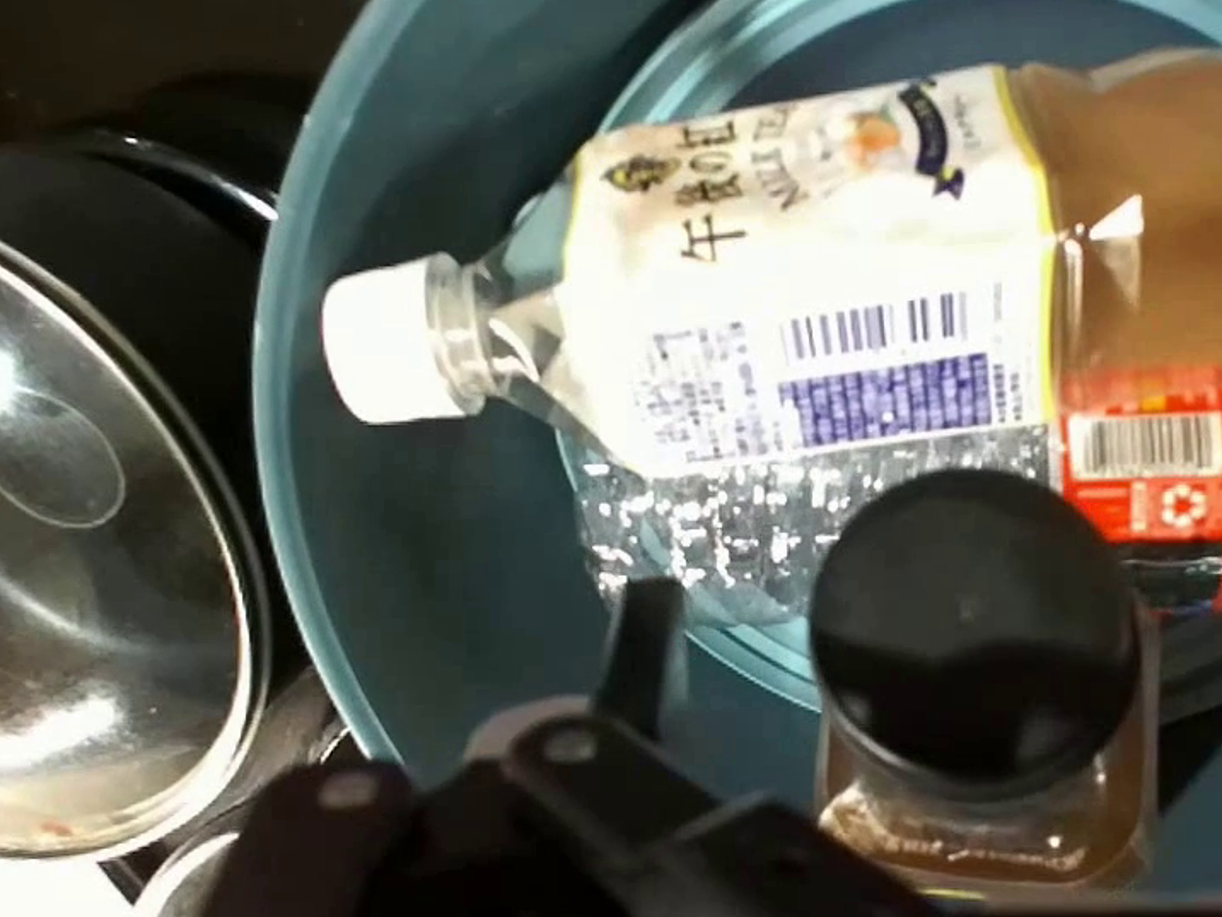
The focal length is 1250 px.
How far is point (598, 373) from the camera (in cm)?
23.4
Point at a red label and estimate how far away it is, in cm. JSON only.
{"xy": [1151, 477], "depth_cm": 25.9}
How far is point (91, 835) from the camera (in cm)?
34.6
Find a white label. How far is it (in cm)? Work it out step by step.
Pixel: (809, 246)
Edges: (562, 307), (1052, 239)
Apparent size = sqrt((1052 - 562)^2 + (307 - 239)^2) = 495 px
True size: about 8.9 cm
Distance = focal length * true size / apparent size = 1250 * 8.9 / 495 = 22.5 cm
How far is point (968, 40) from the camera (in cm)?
27.8
